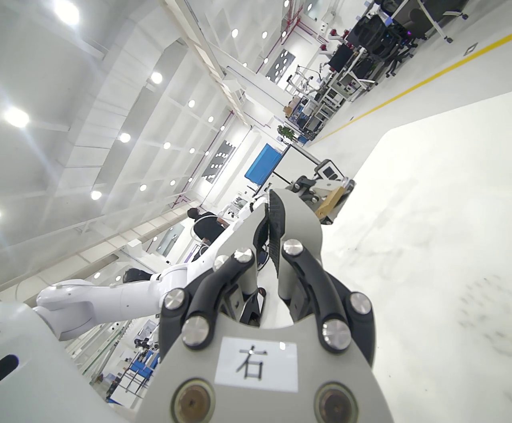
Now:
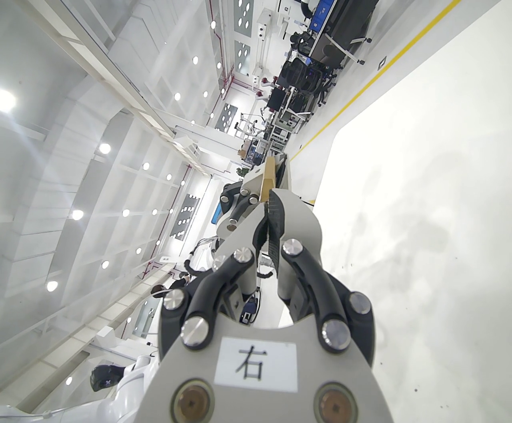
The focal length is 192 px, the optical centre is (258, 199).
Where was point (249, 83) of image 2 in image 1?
[315, 30]
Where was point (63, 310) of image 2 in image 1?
[102, 217]
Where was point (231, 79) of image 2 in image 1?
[296, 21]
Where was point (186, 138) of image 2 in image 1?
[235, 82]
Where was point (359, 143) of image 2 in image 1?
[397, 150]
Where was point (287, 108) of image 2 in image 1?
[350, 70]
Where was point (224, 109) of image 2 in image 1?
[280, 55]
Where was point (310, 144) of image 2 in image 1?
[363, 117]
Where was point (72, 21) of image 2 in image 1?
out of view
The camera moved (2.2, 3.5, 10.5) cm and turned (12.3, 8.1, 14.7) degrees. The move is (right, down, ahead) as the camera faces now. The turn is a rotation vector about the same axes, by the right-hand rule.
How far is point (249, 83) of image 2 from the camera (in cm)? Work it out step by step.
Match in image 1: (315, 30)
Lens distortion: too large to triangulate
Estimated depth: about 678.4 cm
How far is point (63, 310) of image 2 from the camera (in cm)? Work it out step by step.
Match in image 1: (102, 217)
Lens distortion: too large to triangulate
Estimated depth: about 359.7 cm
